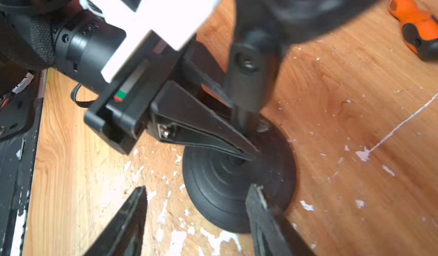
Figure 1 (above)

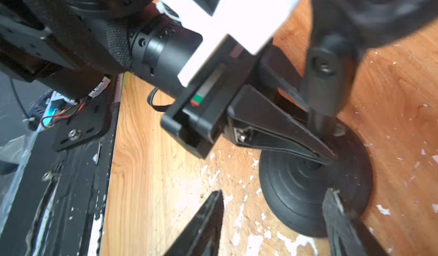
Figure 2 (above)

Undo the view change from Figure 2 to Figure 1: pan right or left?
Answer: left
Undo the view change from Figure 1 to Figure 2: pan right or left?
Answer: right
